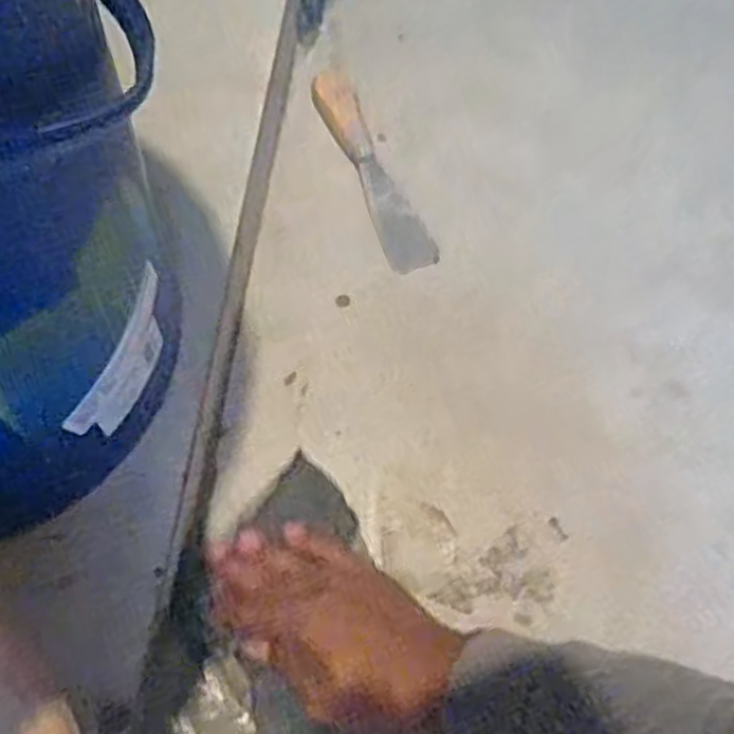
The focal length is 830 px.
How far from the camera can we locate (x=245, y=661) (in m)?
0.486

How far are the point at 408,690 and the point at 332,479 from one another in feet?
0.483

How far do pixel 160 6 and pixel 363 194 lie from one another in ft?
0.764

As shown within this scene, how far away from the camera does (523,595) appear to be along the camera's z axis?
20.34 inches

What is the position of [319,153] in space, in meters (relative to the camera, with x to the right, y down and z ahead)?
(-0.036, -0.163, 0.625)

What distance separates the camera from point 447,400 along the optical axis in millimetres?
556

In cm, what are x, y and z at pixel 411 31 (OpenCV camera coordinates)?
(3.7, -27.8, 67.4)

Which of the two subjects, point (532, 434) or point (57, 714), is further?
point (532, 434)

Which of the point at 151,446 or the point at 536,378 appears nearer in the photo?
the point at 151,446

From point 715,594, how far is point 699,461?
0.279 ft

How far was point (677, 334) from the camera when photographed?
0.588 meters

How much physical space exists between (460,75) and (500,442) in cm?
30.7

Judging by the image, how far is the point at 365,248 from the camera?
59.5cm

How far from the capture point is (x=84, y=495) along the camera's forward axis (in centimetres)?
43.4

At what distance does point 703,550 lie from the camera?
536mm

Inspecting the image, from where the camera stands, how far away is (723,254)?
613 millimetres

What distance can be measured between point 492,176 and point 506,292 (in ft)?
0.322

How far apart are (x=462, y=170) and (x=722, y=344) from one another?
0.224m

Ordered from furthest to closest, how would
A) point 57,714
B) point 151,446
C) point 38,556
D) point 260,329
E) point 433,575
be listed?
point 260,329 → point 433,575 → point 151,446 → point 38,556 → point 57,714

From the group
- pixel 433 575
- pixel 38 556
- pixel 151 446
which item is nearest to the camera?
pixel 38 556

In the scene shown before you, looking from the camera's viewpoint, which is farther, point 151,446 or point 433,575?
point 433,575

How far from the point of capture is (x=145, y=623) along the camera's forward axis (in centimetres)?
44.2

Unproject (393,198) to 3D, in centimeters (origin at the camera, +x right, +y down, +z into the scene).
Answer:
(2.0, -12.5, 60.8)
